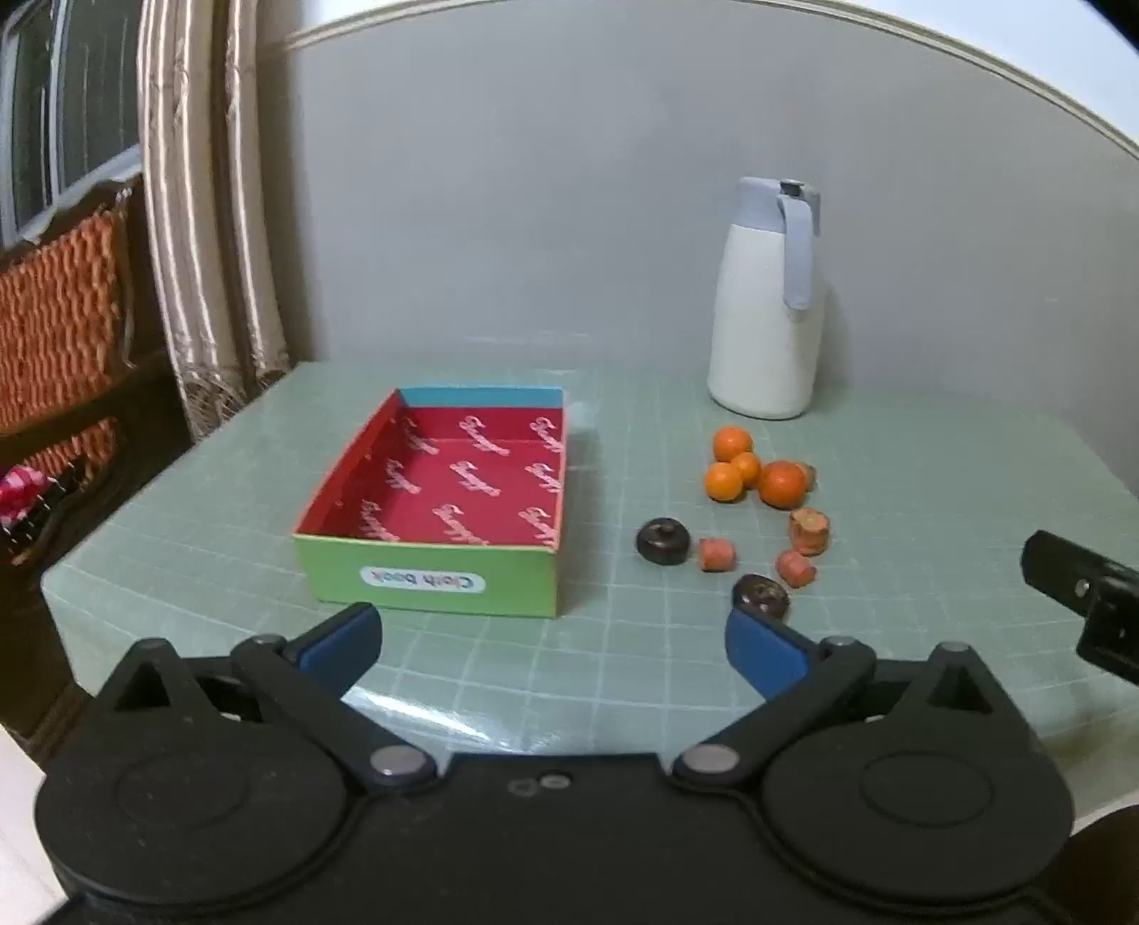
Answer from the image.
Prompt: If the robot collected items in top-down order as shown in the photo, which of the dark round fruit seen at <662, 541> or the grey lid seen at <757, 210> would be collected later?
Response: The dark round fruit.

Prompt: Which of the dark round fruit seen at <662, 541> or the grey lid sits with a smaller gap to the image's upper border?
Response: The grey lid.

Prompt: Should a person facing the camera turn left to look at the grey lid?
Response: Yes.

